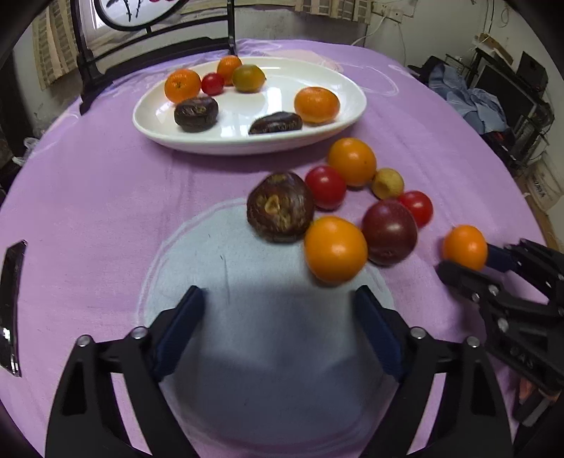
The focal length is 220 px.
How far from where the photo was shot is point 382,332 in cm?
7.6

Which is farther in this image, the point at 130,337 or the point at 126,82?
the point at 126,82

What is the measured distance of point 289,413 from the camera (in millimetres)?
83

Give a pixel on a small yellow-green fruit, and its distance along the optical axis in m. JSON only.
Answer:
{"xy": [388, 183], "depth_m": 0.140}

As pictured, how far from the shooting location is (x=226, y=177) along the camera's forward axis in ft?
0.521

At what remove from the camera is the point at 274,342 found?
10.5 centimetres

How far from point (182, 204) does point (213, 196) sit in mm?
24

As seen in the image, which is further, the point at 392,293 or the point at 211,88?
the point at 211,88

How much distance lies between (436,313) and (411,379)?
0.301 ft

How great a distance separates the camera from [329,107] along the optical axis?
6.58 inches

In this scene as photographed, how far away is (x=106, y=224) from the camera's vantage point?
134mm

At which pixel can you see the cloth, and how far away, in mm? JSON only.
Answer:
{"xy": [268, 338], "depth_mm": 105}

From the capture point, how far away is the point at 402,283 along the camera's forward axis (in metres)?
0.123

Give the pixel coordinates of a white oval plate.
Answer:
[353,106]

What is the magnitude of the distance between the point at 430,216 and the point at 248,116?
0.618 feet

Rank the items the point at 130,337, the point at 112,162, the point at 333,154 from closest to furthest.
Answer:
1. the point at 130,337
2. the point at 333,154
3. the point at 112,162

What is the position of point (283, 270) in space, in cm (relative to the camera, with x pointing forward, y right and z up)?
(12.6, 0.3, -2.2)

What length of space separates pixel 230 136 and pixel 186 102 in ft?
0.191

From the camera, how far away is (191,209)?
0.471 feet

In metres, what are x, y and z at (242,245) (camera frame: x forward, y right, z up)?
(0.132, -0.022, -0.008)
